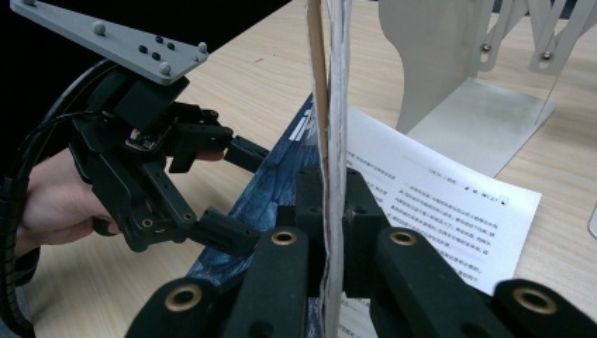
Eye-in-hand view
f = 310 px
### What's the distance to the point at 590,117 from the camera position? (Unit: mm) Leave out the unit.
261

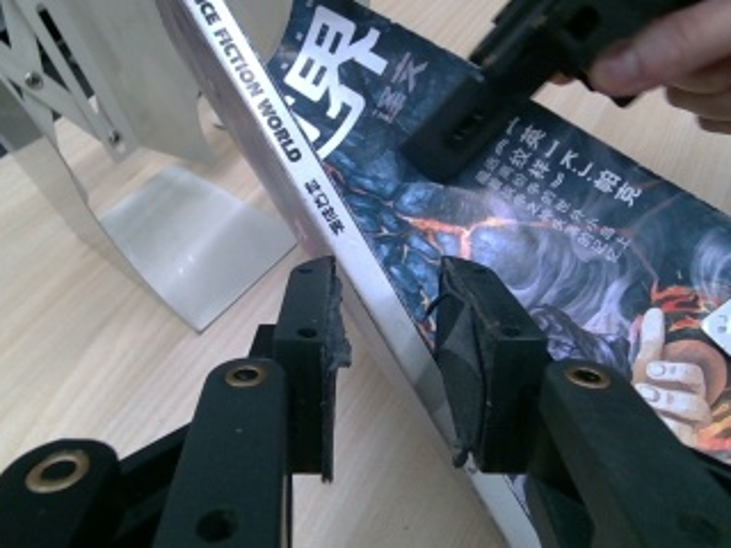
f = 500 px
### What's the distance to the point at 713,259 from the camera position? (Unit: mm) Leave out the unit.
159

